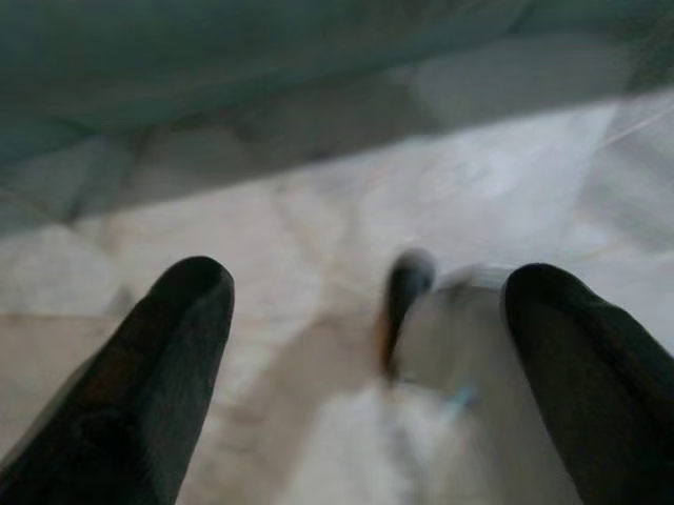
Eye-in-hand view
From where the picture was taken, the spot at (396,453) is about 66.6 centimeters away.
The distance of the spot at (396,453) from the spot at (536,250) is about 37.7 centimeters.
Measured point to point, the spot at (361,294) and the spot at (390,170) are 18.9 centimeters apart.
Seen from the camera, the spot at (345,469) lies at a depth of 67.2 centimeters.
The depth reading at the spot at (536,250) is 63.9 centimeters.
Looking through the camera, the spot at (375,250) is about 64.8 centimeters away.
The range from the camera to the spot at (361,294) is 65.3 centimeters.
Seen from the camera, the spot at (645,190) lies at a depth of 63.0 centimeters.
